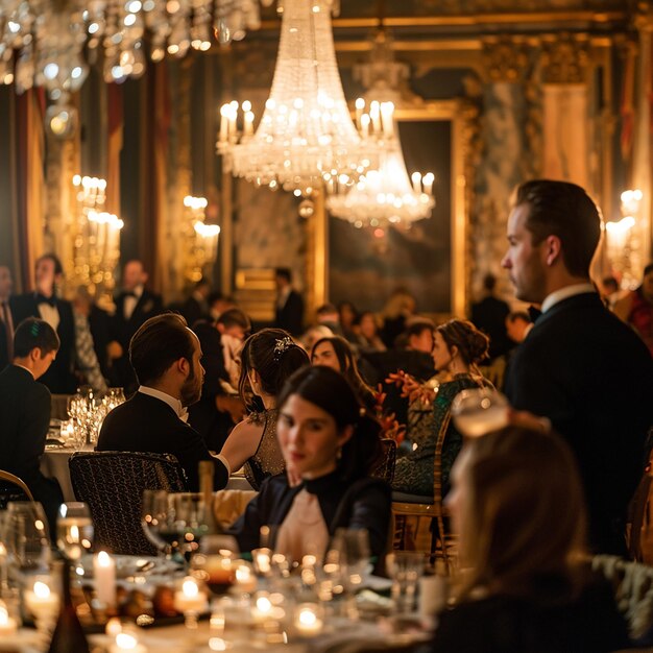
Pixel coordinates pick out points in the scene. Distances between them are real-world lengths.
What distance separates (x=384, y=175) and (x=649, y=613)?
14.8m

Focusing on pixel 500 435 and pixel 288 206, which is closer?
pixel 500 435

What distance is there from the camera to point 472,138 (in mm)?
25993

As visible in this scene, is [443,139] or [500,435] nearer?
[500,435]

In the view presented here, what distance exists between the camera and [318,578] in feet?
13.7

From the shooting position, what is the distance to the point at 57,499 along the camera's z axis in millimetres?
9885

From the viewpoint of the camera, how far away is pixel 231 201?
26400 mm

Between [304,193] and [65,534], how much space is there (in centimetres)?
1023

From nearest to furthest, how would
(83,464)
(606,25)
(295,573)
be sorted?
(295,573)
(83,464)
(606,25)

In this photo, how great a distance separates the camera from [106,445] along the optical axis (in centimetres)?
755

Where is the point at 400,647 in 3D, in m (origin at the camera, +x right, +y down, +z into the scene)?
(0.13, 0.57, 3.69)

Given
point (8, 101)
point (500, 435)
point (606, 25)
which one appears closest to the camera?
point (500, 435)

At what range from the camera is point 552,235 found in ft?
17.3

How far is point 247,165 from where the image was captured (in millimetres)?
13834

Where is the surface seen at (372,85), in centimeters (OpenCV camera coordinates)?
(48, -251, 2167)

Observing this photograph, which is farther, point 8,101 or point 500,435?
point 8,101

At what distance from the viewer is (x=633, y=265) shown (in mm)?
23563

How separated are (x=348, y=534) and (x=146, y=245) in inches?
785

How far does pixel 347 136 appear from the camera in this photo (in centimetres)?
1326

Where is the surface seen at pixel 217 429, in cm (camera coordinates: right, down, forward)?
(-60, 56, 1148)

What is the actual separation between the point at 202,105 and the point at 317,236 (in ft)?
7.17

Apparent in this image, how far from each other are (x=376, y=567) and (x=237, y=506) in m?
0.64

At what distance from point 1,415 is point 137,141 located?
14.0 meters
